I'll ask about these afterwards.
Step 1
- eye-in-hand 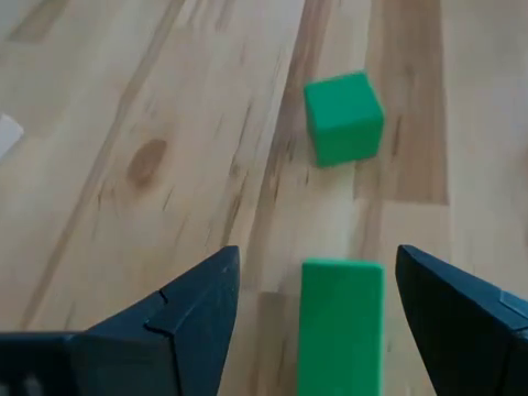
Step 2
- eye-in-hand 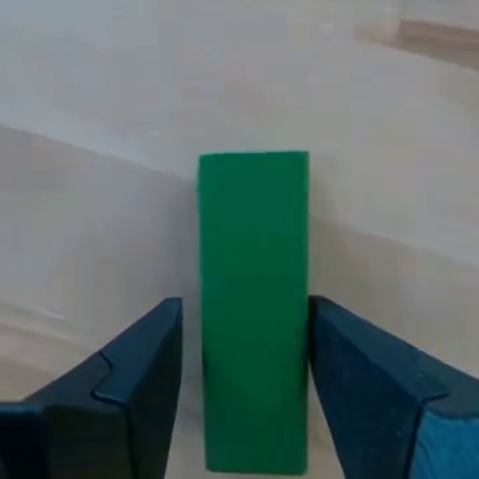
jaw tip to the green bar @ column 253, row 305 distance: 16 millimeters
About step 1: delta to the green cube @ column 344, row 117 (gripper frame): Right: 14 millimeters / up: 34 millimeters / forward: 62 millimeters
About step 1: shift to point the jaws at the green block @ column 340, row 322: Right: 8 millimeters / down: 31 millimeters
